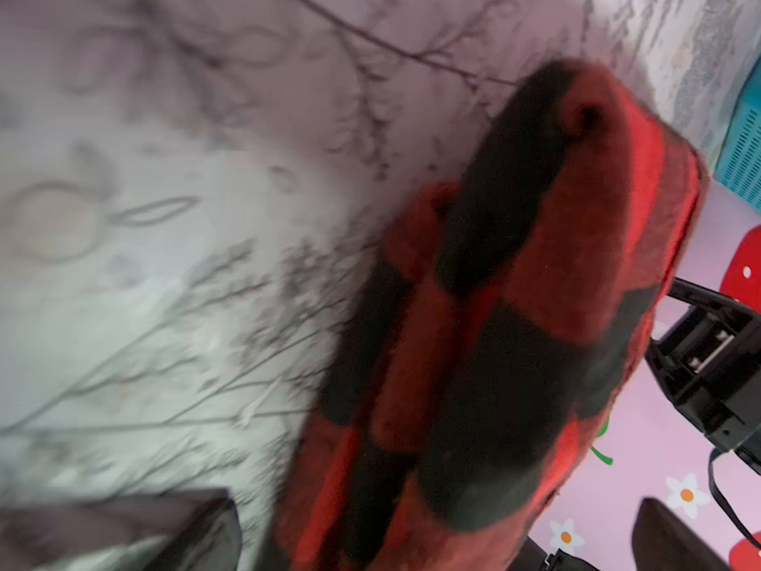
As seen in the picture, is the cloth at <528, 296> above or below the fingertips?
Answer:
above
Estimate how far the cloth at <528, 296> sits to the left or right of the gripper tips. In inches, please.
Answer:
right by 0.5 inches
